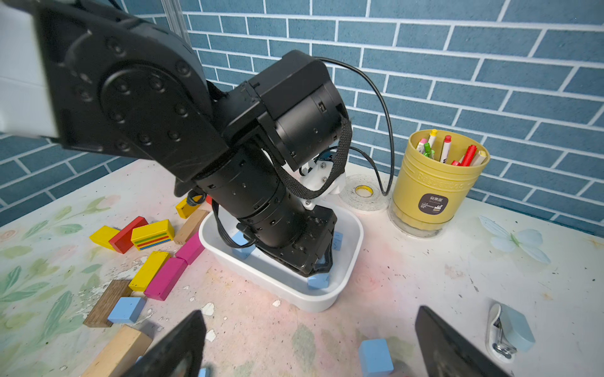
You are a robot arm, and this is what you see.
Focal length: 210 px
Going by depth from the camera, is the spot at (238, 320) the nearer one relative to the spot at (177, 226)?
Yes.
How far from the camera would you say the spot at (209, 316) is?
Roughly 306 millimetres.
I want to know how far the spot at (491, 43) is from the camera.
Around 361 millimetres.
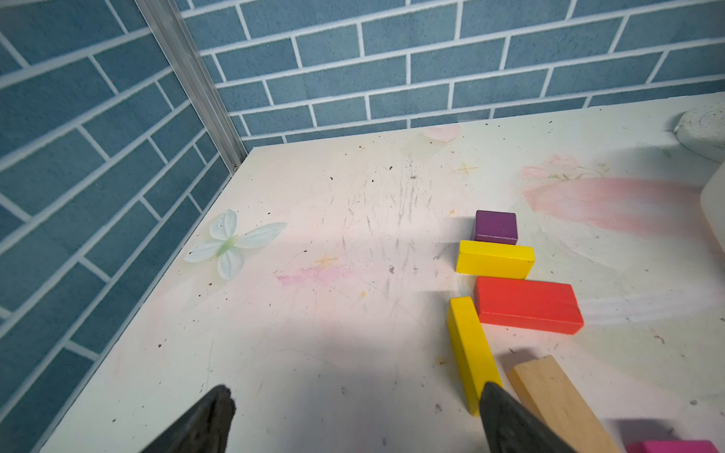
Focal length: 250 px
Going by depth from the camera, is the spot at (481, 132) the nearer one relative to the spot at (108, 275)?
No.
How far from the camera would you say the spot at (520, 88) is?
Roughly 348 millimetres.
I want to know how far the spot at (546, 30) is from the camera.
Around 304 millimetres.
